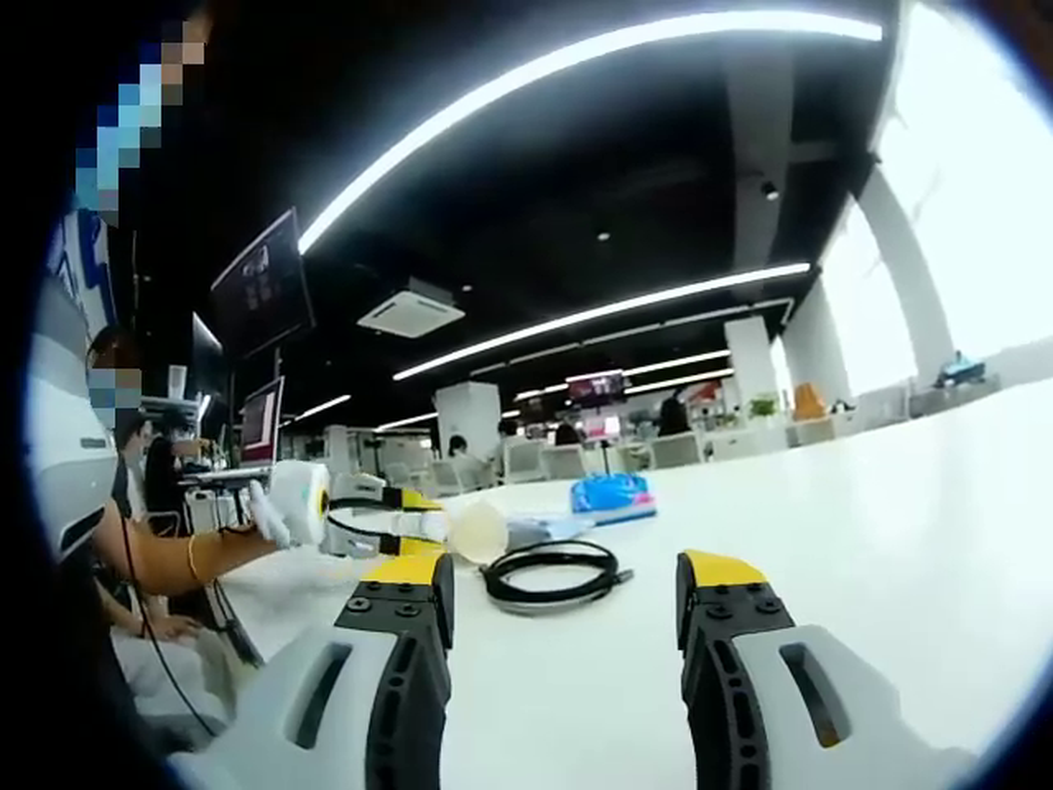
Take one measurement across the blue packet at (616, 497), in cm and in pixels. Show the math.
True span ≈ 12.8 cm
Edges: (571, 504), (650, 493)
Span in the image = √((650 - 571)² + (504 - 493)²) = 80 px
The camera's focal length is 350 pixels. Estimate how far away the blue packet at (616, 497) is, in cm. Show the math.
Depth = focal length · true span / span in the image = 350 · 12.8 / 80 = 56.0 cm
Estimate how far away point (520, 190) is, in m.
2.56
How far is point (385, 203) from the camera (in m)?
2.33
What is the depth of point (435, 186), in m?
2.32
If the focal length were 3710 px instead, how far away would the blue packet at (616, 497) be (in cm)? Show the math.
Depth = focal length · true span / span in the image = 3710 · 12.8 / 80 = 593.6 cm
